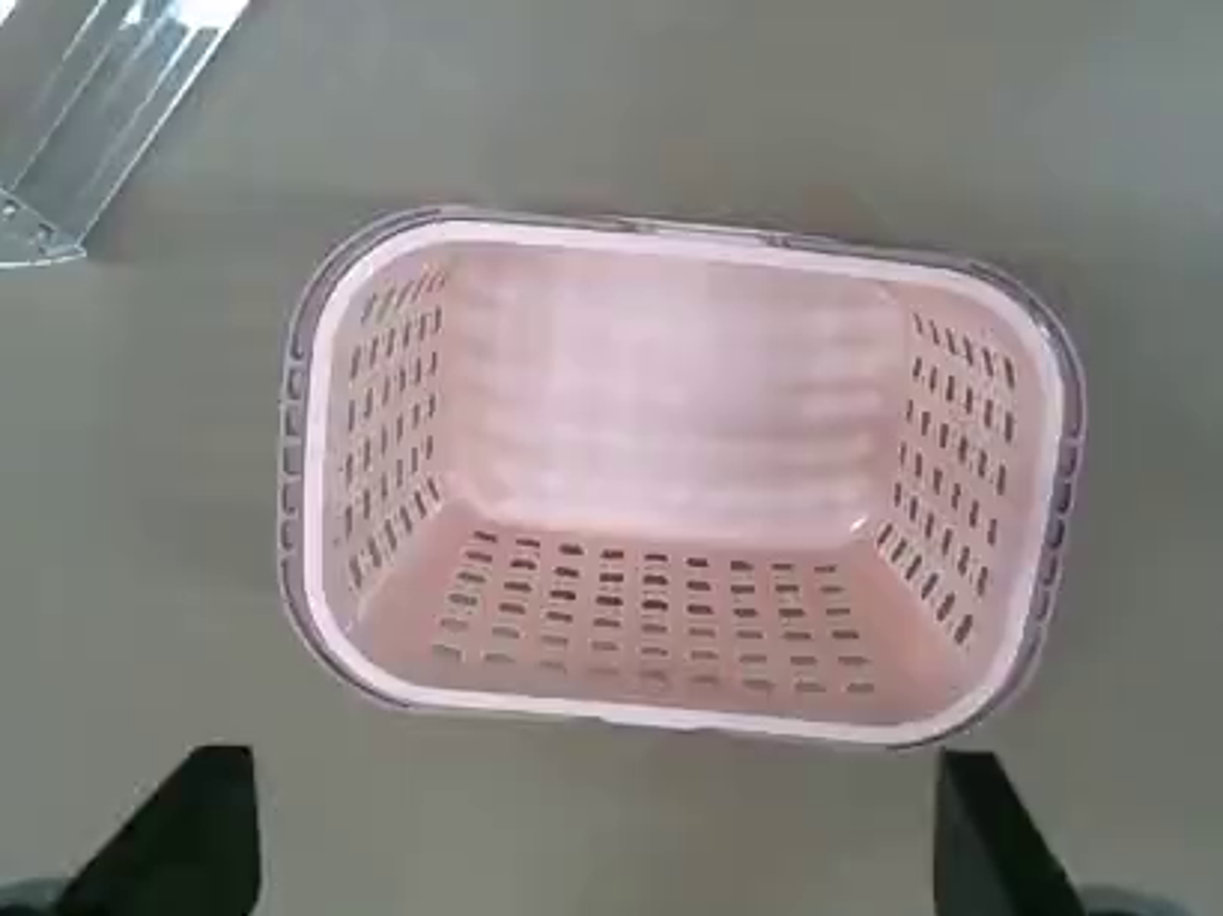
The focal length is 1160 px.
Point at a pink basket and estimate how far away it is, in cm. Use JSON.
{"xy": [675, 481], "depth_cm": 61.3}
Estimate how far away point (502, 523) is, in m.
0.610
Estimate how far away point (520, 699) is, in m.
0.463
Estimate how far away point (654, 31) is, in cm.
57.1
